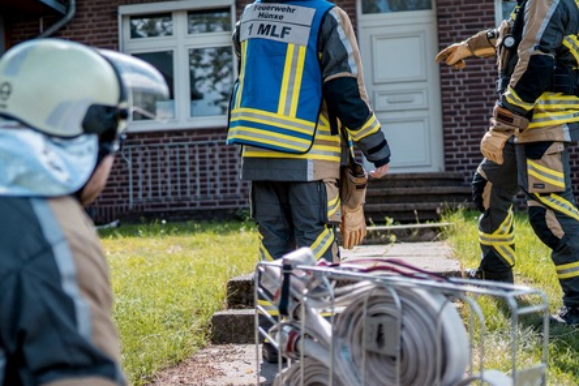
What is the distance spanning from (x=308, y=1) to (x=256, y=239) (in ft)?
14.5

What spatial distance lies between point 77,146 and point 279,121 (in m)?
2.31

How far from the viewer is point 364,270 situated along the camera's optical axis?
258cm

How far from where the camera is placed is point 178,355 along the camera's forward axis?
13.8 ft

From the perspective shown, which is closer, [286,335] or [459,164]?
[286,335]

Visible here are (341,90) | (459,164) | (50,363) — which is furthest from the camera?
(459,164)

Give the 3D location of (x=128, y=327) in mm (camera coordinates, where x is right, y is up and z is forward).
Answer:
(-895, -750, 4602)

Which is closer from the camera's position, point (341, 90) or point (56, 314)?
point (56, 314)

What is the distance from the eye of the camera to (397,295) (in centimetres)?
227

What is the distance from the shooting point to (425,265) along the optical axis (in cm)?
545

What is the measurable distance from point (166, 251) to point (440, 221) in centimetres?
312

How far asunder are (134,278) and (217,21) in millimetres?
6515

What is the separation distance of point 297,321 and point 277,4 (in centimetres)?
191

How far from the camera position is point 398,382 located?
7.40 feet

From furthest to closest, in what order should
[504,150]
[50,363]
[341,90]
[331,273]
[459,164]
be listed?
1. [459,164]
2. [504,150]
3. [341,90]
4. [331,273]
5. [50,363]

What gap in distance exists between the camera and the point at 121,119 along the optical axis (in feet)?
5.77

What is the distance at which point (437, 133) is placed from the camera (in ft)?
37.7

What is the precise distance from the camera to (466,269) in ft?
17.7

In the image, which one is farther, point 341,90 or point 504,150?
point 504,150

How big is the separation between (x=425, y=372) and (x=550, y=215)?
252cm

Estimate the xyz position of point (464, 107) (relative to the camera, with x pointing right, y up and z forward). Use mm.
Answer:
(2332, 1136, 10964)

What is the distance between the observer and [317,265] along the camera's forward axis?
2657 mm

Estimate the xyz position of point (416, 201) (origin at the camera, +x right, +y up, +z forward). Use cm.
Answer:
(154, -10, 999)
